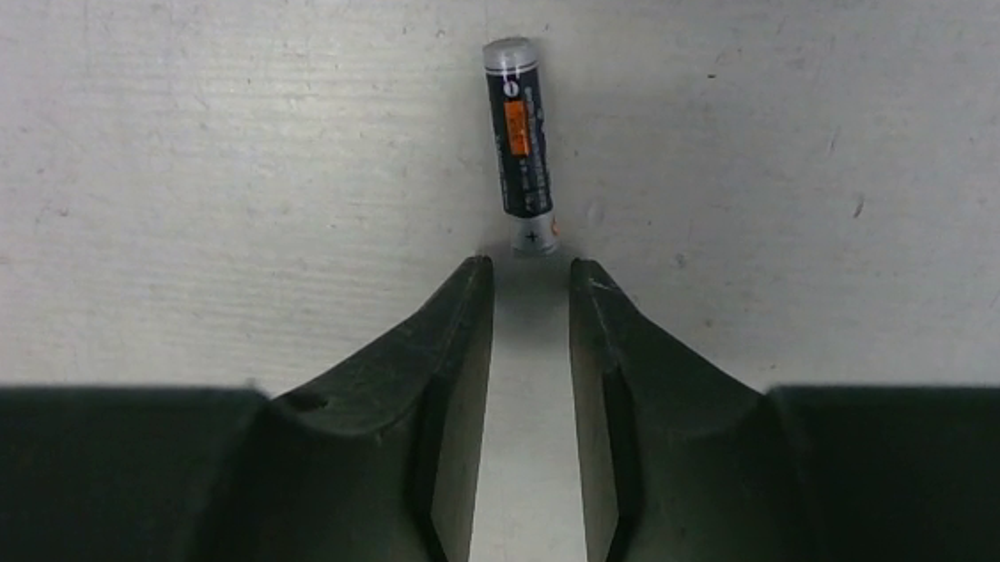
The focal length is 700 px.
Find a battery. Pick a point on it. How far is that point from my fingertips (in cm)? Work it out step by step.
Where the fingertips would meet: pixel (528, 271), depth ≈ 14.9 cm
Battery: pixel (507, 57), depth ≈ 12.9 cm
Ahead = object depth - fingertip depth = 12.9 - 14.9 = -2.0 cm
Right of the fingertips ≈ -0.3 cm
Down from the fingertips ≈ -4.2 cm
Distance = √(ahead² + right² + down²) = √((-2.0)² + (-0.3)² + (-4.2)²) = 4.7 cm
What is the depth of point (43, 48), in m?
0.132
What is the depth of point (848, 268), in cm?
14.9
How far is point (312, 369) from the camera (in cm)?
16.2
